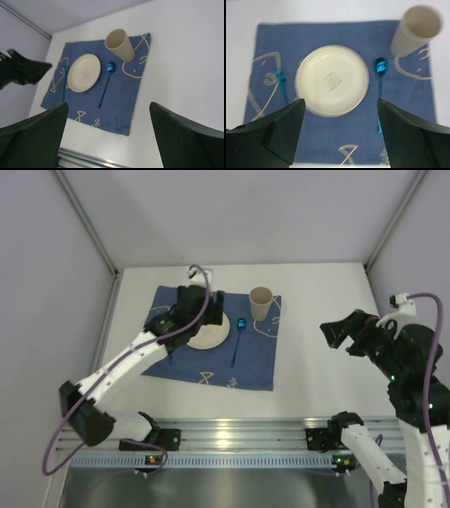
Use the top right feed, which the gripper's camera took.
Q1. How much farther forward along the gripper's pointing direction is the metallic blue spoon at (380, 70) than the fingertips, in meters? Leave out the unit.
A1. 0.198

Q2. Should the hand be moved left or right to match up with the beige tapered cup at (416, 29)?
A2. right

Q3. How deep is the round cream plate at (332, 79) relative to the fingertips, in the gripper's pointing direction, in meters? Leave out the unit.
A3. 0.184

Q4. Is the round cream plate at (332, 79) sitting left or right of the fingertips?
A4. left

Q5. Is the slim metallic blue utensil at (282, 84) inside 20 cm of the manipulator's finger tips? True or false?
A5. False.

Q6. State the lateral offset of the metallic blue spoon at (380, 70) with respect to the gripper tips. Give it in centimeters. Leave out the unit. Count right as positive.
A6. +11.2

